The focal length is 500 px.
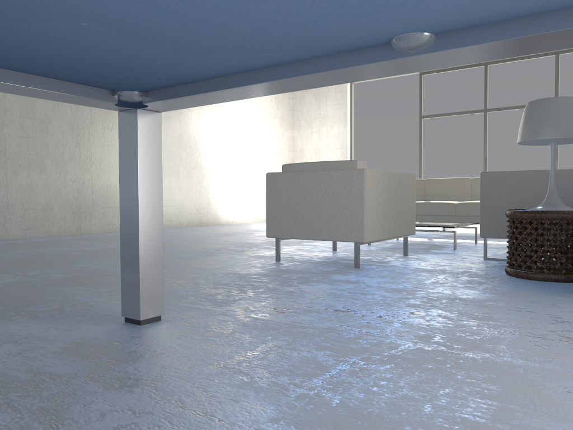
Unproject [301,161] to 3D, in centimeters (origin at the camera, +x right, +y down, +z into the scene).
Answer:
(28, -101, 939)

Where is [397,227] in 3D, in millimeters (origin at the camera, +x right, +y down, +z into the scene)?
(738, 80, 3298)

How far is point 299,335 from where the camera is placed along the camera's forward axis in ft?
5.00

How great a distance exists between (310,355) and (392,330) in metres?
0.37

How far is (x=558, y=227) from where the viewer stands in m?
2.44

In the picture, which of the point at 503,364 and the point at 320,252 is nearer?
the point at 503,364

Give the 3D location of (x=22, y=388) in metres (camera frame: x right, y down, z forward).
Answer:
(-0.59, 0.39, 1.11)

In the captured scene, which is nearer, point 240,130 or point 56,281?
point 56,281

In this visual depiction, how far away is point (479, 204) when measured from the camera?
17.2 feet

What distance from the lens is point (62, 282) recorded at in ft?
8.26

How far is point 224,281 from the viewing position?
2.53 m

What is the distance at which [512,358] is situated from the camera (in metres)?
1.30

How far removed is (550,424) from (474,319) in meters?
0.81

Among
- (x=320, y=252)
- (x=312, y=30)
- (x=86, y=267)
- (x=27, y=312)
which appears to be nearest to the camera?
(x=312, y=30)

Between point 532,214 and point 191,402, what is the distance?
2.09 metres

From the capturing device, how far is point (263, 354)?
1.34 metres

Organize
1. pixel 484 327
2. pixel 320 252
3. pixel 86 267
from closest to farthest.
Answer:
pixel 484 327, pixel 86 267, pixel 320 252

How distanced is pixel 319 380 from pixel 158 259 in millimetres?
786

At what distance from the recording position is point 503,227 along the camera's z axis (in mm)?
3220

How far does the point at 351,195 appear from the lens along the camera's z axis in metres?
2.97

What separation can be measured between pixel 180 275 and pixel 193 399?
1.72 metres

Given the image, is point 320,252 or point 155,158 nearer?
point 155,158

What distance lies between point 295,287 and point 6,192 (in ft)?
13.8
